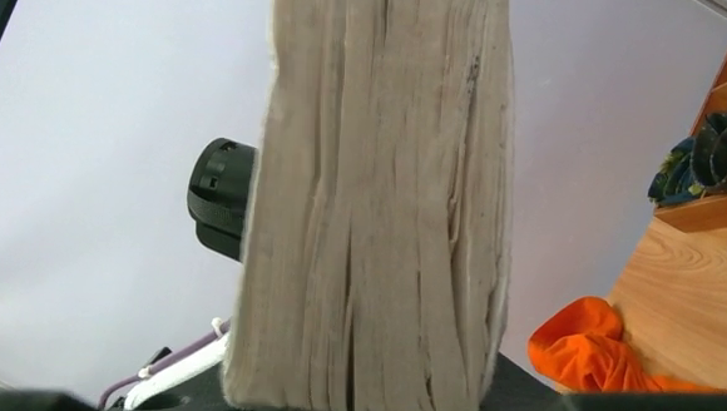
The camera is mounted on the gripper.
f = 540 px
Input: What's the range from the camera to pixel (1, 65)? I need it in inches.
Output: 31.9 in
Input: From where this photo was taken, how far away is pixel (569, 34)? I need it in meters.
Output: 0.747 m
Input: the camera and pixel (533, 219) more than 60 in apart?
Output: No
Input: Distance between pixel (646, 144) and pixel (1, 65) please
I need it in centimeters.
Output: 92.6 cm
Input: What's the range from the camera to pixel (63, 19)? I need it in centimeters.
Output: 79.9 cm
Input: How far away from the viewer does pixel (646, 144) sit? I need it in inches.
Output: 29.3 in
